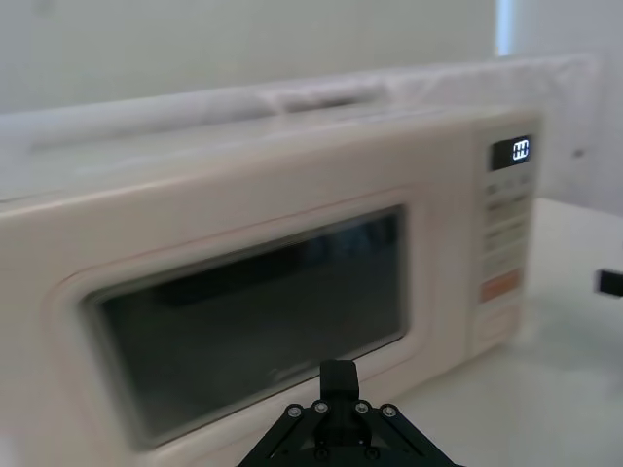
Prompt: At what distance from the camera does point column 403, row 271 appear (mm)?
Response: approximately 309 mm

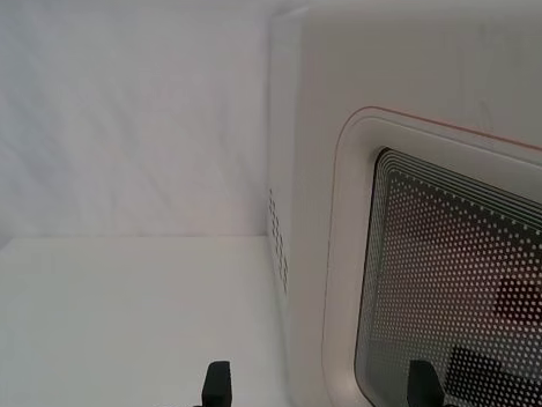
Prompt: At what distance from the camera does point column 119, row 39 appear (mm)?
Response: approximately 486 mm

